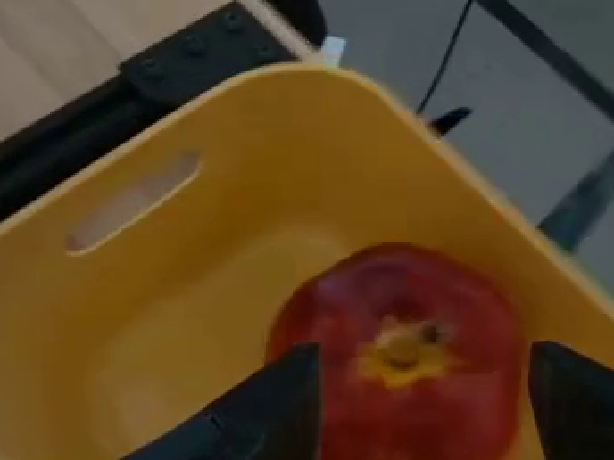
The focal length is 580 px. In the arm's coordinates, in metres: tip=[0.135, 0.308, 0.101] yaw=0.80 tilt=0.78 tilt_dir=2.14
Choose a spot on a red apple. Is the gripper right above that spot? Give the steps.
Red apple: pixel (400, 391)
Going straight down, the gripper lands at: (394, 399)
Error right in the image ≈ 0.002 m
Error up in the image ≈ 0.002 m
Image right, in the arm's axes = (cos(yaw), sin(yaw)) = (cos(0.80), sin(0.80)) = (0.697, 0.717)
Image up, in the arm's axes = (-sin(yaw), cos(yaw)) = (-0.717, 0.697)
Move = error right * image right + error up * image up = 0.002 * (0.697, 0.717) + 0.002 * (-0.717, 0.697) = (0.000, 0.003) m
Target = tip + move = (0.135, 0.308) + (0.000, 0.003) = (0.135, 0.311) m
Length of the move = sqrt(0.000^2 + 0.003^2) = 0.003 m
Lined up (within 0.02 m)? 0.003 < 0.02, so yes
